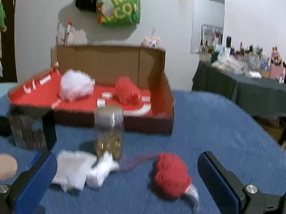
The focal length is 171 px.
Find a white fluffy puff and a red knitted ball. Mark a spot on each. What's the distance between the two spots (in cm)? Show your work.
White fluffy puff: at (76, 85), depth ≈ 41.3 cm
Red knitted ball: at (127, 89), depth ≈ 42.1 cm
Gap in the image plane ≈ 12.7 cm
Depth gap = 42.1 − 41.3 = 0.8 cm
Straight-line distance = √(gap in the image plane² + depth gap²) = √(12.7² + 0.8²) = 12.7 cm
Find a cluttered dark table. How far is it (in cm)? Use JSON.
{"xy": [265, 89], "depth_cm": 71.4}
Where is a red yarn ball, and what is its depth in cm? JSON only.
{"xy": [171, 174], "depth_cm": 18.4}
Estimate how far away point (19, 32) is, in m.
1.402
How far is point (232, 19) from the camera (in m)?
1.164
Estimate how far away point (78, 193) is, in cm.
18.1
